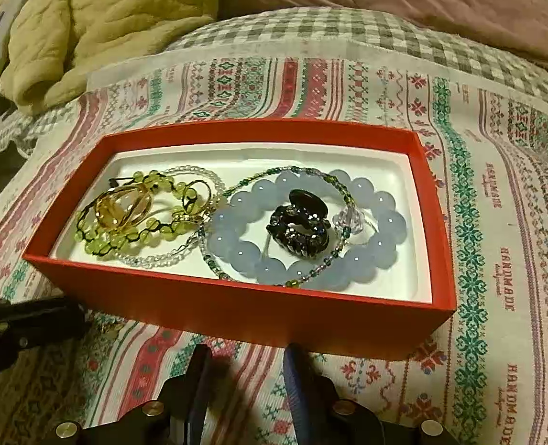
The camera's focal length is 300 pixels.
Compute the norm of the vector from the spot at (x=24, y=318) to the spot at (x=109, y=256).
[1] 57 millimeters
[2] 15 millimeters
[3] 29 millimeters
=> [1] 57 millimeters
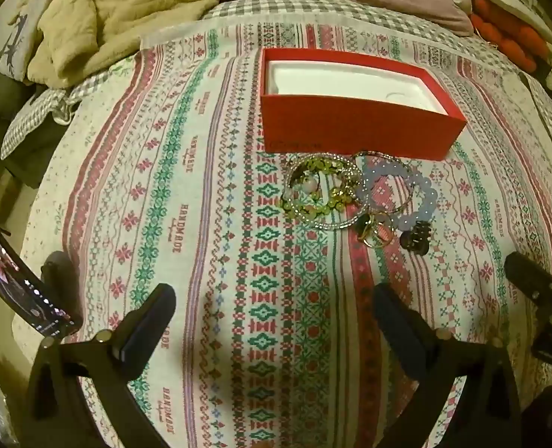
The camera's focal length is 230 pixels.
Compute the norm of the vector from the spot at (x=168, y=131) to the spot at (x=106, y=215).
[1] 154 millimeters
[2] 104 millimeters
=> [2] 104 millimeters
